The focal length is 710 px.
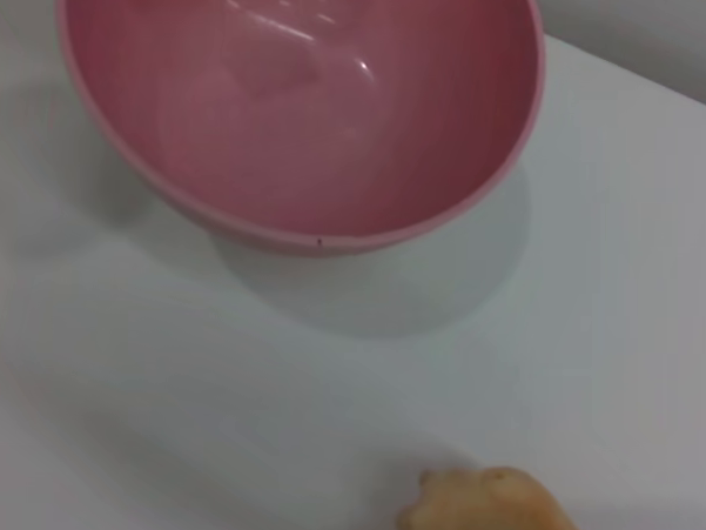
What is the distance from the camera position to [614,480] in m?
0.270

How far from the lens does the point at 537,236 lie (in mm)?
331

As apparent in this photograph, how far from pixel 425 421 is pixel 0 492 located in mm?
150

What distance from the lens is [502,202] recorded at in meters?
0.340

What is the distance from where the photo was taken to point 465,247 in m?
0.322

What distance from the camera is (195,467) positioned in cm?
25.3

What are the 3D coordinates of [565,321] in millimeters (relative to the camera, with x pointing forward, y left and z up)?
(307, -92, -24)

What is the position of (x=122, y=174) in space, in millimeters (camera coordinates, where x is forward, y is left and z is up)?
(321, 103, 41)

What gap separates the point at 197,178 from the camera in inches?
12.04

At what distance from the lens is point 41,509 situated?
0.239m

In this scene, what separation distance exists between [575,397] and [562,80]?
19.2 centimetres

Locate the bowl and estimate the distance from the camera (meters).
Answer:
[296, 106], 0.336 meters

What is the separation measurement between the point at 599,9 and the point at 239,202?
250 mm

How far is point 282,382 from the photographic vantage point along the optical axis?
275 mm

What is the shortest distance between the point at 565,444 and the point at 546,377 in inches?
1.10
